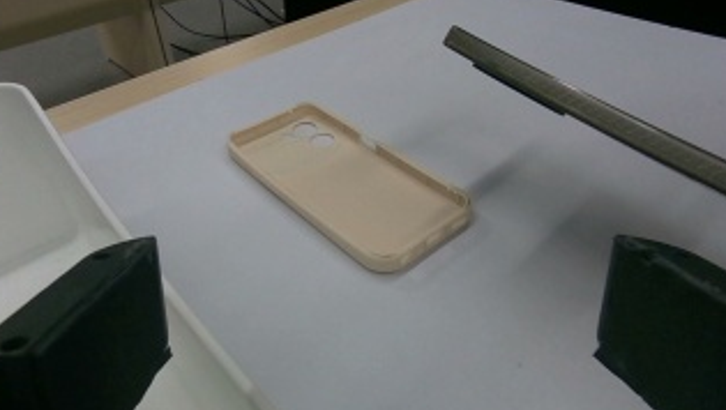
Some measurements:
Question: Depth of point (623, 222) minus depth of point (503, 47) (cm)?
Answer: -19.4

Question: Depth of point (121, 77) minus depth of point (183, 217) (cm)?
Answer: 167.7

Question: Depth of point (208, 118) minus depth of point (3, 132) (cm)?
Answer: 15.1

